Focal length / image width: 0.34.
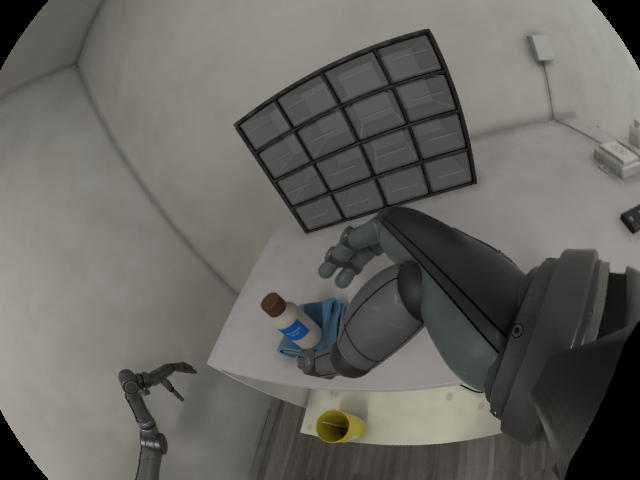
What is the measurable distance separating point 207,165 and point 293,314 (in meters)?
0.750

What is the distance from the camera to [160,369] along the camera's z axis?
0.556 metres

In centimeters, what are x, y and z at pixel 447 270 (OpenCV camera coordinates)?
(4.4, 1.1, 6.6)

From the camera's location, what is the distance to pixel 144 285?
31.19 inches

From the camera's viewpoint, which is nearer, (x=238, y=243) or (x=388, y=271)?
(x=388, y=271)

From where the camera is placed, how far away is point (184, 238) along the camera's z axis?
106.5 centimetres

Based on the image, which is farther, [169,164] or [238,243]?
[238,243]

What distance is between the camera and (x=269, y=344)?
311 mm

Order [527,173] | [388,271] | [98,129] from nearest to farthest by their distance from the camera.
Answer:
[388,271] < [527,173] < [98,129]

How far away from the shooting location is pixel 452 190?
36.8 cm

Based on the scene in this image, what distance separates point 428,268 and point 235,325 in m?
0.406

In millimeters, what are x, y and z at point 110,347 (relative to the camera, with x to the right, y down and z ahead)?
(-900, 462, 543)

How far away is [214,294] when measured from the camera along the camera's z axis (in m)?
1.155

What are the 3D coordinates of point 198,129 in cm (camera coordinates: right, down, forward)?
(-44.1, -40.1, 63.7)

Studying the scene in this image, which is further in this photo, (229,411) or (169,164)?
(229,411)

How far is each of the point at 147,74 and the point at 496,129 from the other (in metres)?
1.244

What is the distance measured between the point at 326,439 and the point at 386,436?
0.150 metres

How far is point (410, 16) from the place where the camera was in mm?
309

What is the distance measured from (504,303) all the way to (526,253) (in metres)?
0.266

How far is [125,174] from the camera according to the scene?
77.6 centimetres

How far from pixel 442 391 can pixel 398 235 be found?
1.706ft

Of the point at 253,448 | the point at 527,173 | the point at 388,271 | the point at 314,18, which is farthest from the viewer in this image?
the point at 253,448

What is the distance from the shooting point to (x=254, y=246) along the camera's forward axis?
3.211ft
